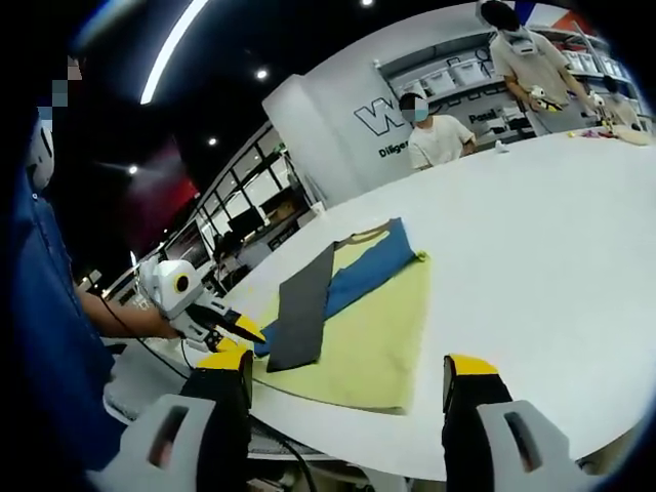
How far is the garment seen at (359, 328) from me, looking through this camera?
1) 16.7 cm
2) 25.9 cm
2
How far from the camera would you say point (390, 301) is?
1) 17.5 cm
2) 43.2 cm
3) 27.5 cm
3
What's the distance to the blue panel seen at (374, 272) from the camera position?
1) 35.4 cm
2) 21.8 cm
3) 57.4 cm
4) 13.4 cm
1
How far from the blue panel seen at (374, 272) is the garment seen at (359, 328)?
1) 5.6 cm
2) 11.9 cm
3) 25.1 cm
2
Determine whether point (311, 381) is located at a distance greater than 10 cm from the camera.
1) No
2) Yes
2
